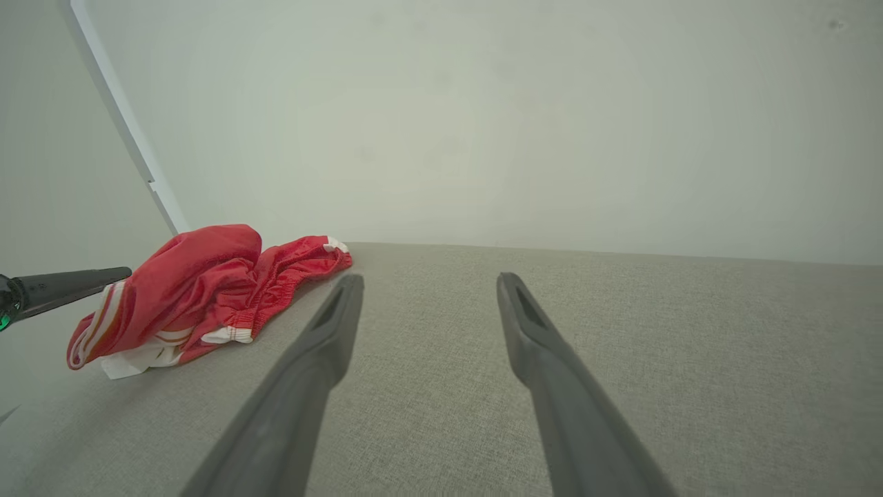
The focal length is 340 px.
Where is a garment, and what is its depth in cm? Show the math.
Location: (197, 301)
Endpoints: (185, 232), (219, 344)
Size in the image = sqrt((219 - 185)**2 + (344 - 232)**2) = 117 px
Actual size ~ 12.0 cm
Distance = focal length * actual size / size in the image = 340 * 12.0 / 117 = 34.9 cm
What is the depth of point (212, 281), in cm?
32.7
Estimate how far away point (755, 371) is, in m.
0.187
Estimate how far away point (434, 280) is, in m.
0.361
